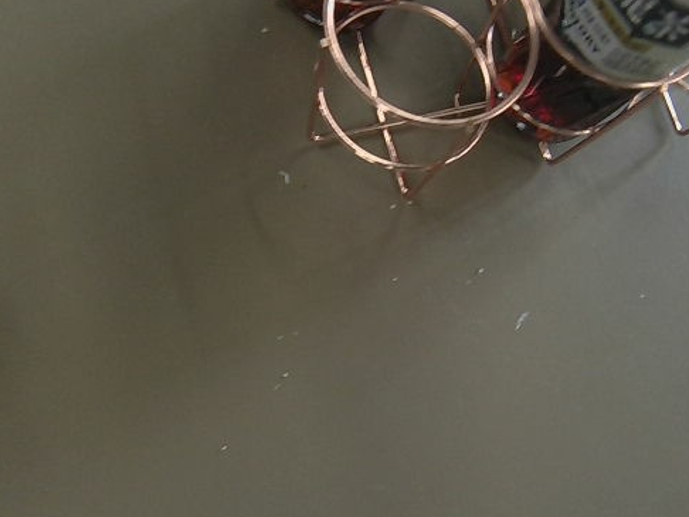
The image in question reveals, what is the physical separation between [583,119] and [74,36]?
26.9 centimetres

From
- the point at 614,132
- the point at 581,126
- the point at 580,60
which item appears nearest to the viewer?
the point at 580,60

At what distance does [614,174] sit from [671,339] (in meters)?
0.101

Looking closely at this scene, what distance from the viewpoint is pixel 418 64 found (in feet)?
1.238

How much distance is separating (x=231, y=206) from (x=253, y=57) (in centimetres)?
8.6

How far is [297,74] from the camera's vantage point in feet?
1.208

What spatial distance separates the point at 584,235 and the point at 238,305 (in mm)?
199

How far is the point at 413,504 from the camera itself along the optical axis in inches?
13.36

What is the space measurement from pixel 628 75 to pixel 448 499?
22.4 centimetres

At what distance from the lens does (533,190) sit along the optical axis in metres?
0.375

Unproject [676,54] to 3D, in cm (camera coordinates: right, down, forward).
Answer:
(12.8, -7.9, 24.6)

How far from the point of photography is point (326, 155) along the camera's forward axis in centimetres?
36.3

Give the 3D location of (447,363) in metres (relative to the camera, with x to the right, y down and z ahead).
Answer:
(0.055, 0.056, 0.353)

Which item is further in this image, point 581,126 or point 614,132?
point 614,132

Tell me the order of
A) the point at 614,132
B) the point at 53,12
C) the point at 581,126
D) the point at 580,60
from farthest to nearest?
the point at 614,132 → the point at 53,12 → the point at 581,126 → the point at 580,60

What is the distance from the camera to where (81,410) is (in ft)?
1.074

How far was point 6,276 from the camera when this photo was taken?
0.333m

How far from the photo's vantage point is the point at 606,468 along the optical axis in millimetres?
355

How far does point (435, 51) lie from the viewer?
380 millimetres

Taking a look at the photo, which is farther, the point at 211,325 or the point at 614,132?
the point at 614,132

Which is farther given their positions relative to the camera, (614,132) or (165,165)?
(614,132)

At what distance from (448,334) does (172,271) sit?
0.491 ft

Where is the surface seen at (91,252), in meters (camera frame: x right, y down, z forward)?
(-0.128, -0.003, 0.340)
